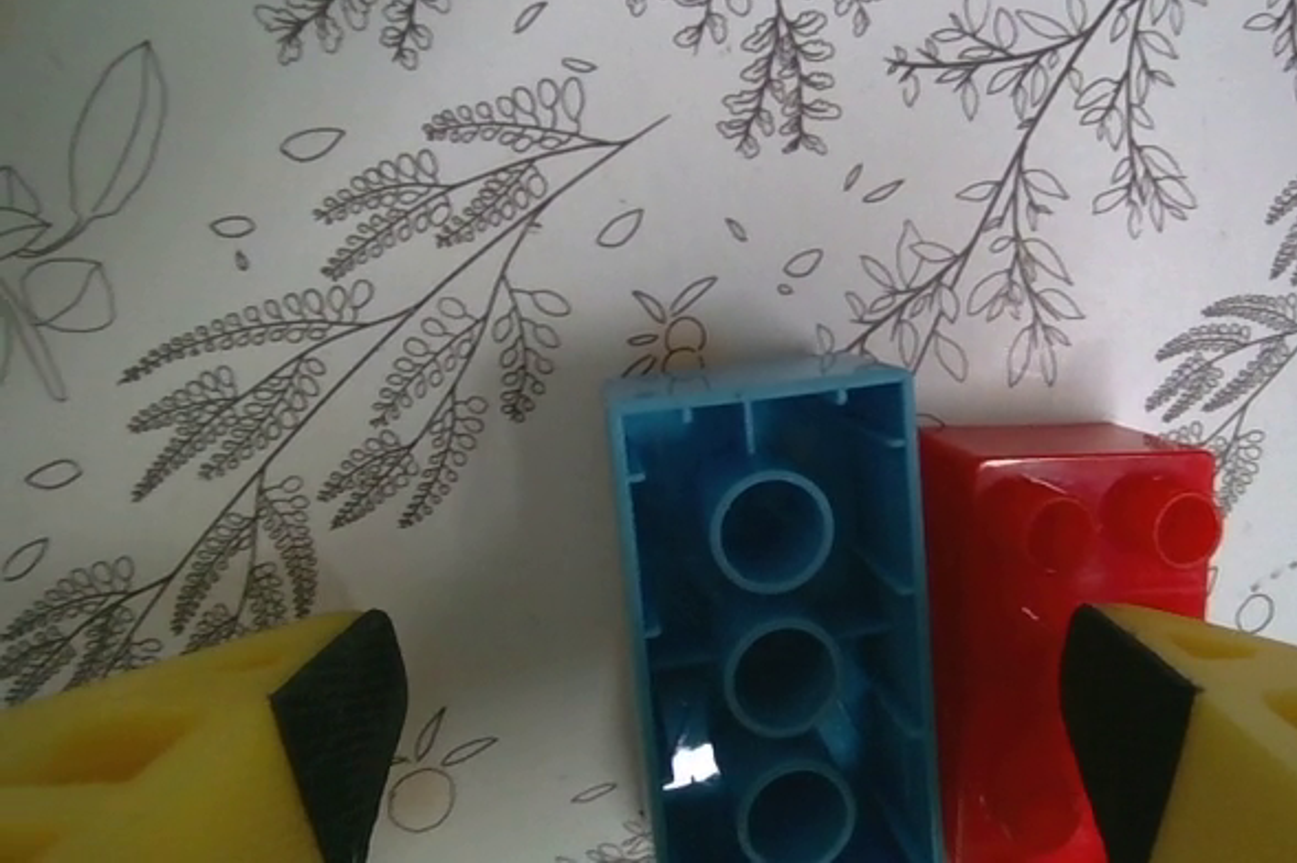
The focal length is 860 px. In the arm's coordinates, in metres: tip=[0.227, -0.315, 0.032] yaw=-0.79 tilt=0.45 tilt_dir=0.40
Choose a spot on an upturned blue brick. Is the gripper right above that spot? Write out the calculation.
Upturned blue brick: at (771, 665)
Spot straight below the gripper: (728, 649)
Error right in the picture ≈ 0.006 m
Error up in the picture ≈ -0.003 m
Picture right, in the arm's axes = (cos(yaw), sin(yaw)) = (cos(-0.79), sin(-0.79)) = (0.704, -0.710)
Picture up, in the arm's axes = (-sin(yaw), cos(yaw)) = (0.710, 0.704)
Move = error right × picture right + error up × picture up = 0.006 × (0.704, -0.710) + (-0.003) × (0.710, 0.704) = (0.002, -0.006) m
New position = tip + move = (0.227, -0.315) + (0.002, -0.006) = (0.229, -0.321) m
Distance to move = √(0.002² + (-0.006)²) = 0.006 m
Lined up (within 0.02 m)? 0.006 < 0.02, so yes
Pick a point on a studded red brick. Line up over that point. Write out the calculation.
Studded red brick: at (1058, 577)
Spot straight below the gripper: (728, 649)
Error right in the picture ≈ 0.039 m
Error up in the picture ≈ 0.005 m
Picture right, in the arm's axes = (cos(yaw), sin(yaw)) = (cos(-0.79), sin(-0.79)) = (0.704, -0.710)
Picture up, in the arm's axes = (-sin(yaw), cos(yaw)) = (0.710, 0.704)
Move = error right × picture right + error up × picture up = 0.039 × (0.704, -0.710) + 0.005 × (0.710, 0.704) = (0.031, -0.024) m
New position = tip + move = (0.227, -0.315) + (0.031, -0.024) = (0.258, -0.339) m
Distance to move = √(0.031² + (-0.024)²) = 0.039 m
Lined up to begin with (within 0.02 m)? 0.039 ≥ 0.02, so no
